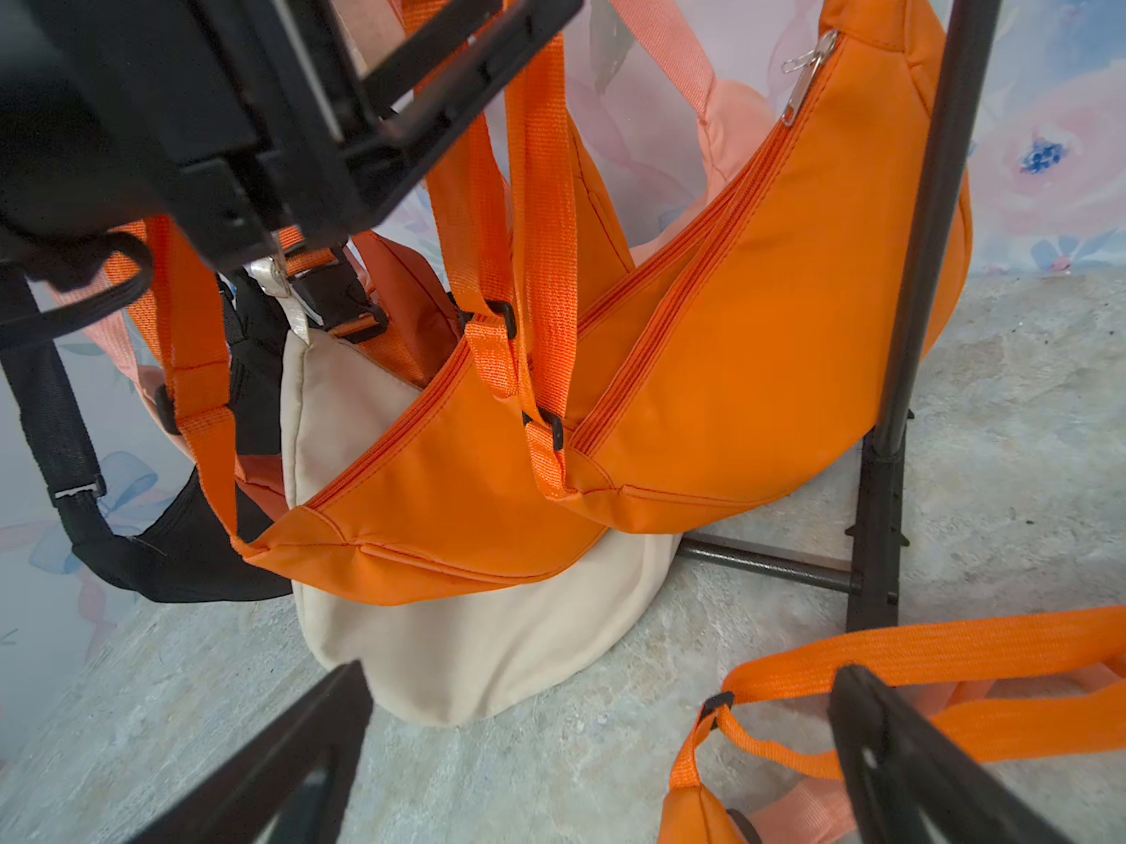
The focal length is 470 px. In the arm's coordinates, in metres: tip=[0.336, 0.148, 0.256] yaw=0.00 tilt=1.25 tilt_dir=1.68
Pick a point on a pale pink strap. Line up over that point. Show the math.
Pale pink strap: at (696, 74)
Spot straight below the gripper: (752, 836)
Error right in the picture ≈ 0.056 m, after correcting for the viewing angle (in raw pixels, the point is left of the landing spot)
Error up in the picture ≈ 0.264 m
Picture right, in the arm's axes = (cos(yaw), sin(yaw)) = (cos(0.00), sin(0.00)) = (1.000, 0.000)
Picture up, in the arm's axes = (-sin(yaw), cos(yaw)) = (0.000, 1.000)
Move = error right × picture right + error up × picture up = 0.056 × (1.000, 0.000) + 0.264 × (0.000, 1.000) = (0.056, 0.264) m
Target = tip + move = (0.336, 0.148) + (0.056, 0.264) = (0.392, 0.412) m
Length of the move = √(0.056² + 0.264²) = 0.270 m
Lined up before the move (within 0.02 m)? 0.270 ≥ 0.02, so no
